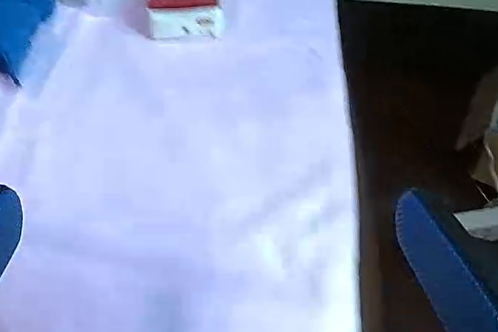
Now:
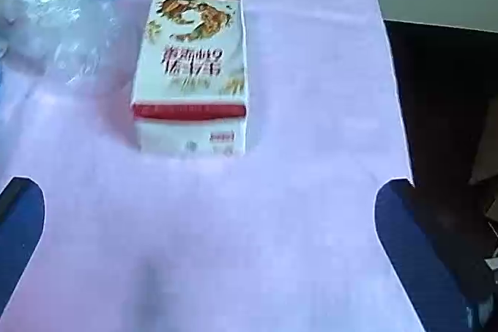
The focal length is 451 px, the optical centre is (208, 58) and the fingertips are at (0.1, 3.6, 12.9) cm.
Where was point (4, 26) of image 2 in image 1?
out of view
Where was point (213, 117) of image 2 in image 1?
[197, 6]
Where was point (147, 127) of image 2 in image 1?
[155, 15]
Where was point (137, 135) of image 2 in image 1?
[149, 26]
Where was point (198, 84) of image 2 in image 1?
out of view
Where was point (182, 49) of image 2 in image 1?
out of view
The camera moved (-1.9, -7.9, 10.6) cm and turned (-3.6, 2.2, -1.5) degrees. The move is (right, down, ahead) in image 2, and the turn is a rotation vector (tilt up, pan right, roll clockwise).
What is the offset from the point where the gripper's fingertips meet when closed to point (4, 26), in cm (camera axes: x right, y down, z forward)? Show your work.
In image 1: out of view, so can't triangulate
Depth ≈ 22.6 cm
Right of the camera ≈ -11.0 cm
Down from the camera ≈ -1.8 cm
Offset = (right, down, depth) − fingertips = (-11.0, -1.8, 22.6) − (0.1, 3.6, 12.9) = (-11.1, -5.4, 9.7) cm
Between the fingers? no
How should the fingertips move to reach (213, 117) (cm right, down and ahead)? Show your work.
In image 1: (197, 6)
Lens distortion: small
Corrected for the turn = (197, 6) rotated by (3.6, -2.2, 1.5) degrees = (181, -24)
Parallax in y = -24 − 117 = -141 px
Pixels from centre = -24 − 58 = -82 px
Depth = (focal length × move down − pixels from centre × move ahead) / parallax = (451 × (-7.9) − (-82) × 10.6) / (-141) = (-3562.9 − (-869.2)) / (-141) = -2693.7 / (-141) = 19.1 cm
Right of the camera = (x − centre x) × depth / focal length = (213 − 208) × 19.1 / 451 = 0.2 cm
Down from the camera = (y − centre y) × depth / focal length = (117 − 58) × 19.1 / 451 = 2.5 cm
Offset = (right, down, depth) − fingertips = (0.2, 2.5, 19.1) − (0.1, 3.6, 12.9) = (0.1, -1.1, 6.2) cm
Between the fingers? no
